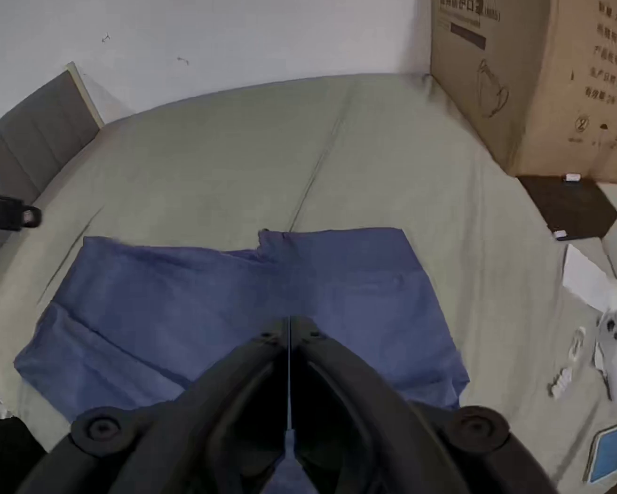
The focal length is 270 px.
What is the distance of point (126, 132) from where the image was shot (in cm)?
80.0

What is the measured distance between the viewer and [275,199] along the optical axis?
0.450 metres

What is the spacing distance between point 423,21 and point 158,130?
0.980 m

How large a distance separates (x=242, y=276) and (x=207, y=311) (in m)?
0.068

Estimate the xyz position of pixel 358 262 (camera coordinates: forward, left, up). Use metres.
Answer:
(0.351, -0.066, -0.022)

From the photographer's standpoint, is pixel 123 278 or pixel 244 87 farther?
pixel 244 87

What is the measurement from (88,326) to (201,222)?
27.3cm

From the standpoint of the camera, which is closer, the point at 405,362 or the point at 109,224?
the point at 405,362

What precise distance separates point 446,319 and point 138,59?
1273mm

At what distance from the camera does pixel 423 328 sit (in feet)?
0.944

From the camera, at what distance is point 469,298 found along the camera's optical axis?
0.993ft

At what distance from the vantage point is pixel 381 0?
0.583 m

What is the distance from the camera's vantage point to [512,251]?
12.89 inches

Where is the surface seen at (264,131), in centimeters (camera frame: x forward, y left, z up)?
(60.4, 10.6, 28.3)

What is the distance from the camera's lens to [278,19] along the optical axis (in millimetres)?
658

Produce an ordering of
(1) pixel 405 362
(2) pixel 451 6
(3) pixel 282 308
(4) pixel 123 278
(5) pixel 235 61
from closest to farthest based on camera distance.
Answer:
1. (1) pixel 405 362
2. (3) pixel 282 308
3. (4) pixel 123 278
4. (2) pixel 451 6
5. (5) pixel 235 61

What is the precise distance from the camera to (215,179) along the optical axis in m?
0.509

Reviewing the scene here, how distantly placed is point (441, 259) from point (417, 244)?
4.2 cm

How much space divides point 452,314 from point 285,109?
639 millimetres

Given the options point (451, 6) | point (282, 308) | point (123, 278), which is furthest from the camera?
point (451, 6)

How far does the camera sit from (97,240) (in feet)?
1.465

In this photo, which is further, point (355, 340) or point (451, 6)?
point (451, 6)

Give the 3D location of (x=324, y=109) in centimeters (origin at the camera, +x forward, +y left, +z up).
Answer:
(64.0, -4.7, 35.8)
